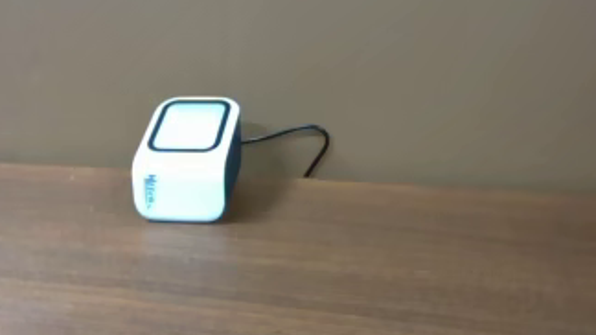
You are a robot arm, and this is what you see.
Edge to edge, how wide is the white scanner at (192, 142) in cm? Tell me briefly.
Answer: From the image, the width of the white scanner at (192, 142) is estimated at 10.0 centimeters.
